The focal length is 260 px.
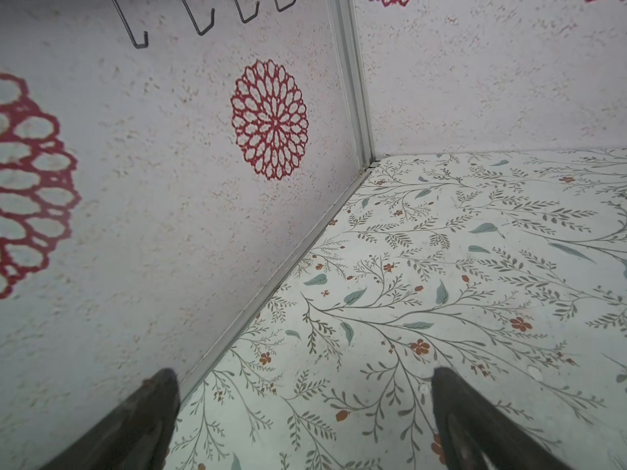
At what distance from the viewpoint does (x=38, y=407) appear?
0.248 meters

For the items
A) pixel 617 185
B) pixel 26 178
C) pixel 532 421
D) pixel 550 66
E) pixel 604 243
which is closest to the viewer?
pixel 532 421

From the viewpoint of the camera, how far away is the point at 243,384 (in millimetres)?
280

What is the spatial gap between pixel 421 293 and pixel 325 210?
31.4 cm

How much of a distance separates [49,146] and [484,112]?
617mm

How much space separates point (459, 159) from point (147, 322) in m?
0.549

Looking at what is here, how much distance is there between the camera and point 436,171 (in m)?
0.480

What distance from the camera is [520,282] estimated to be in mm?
276

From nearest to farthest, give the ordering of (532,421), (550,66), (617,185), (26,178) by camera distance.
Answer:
(532,421)
(26,178)
(617,185)
(550,66)

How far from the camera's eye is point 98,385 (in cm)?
28.5

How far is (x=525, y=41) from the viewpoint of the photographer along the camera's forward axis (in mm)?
405

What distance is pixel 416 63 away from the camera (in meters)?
0.497

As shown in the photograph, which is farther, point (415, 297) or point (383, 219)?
point (383, 219)

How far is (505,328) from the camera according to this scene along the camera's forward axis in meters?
0.246

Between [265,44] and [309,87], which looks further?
[309,87]

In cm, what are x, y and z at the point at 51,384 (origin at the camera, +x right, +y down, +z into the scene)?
(-25.7, 13.8, 25.3)

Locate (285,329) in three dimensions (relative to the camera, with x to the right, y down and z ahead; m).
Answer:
(-0.034, 0.106, 0.316)

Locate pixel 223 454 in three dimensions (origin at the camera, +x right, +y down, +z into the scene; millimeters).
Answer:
(-80, 182, 234)

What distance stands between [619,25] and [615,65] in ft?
0.153

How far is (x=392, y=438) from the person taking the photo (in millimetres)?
209

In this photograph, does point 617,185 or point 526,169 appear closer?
point 617,185

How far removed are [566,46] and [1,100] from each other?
659mm

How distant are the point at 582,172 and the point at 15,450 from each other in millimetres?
713
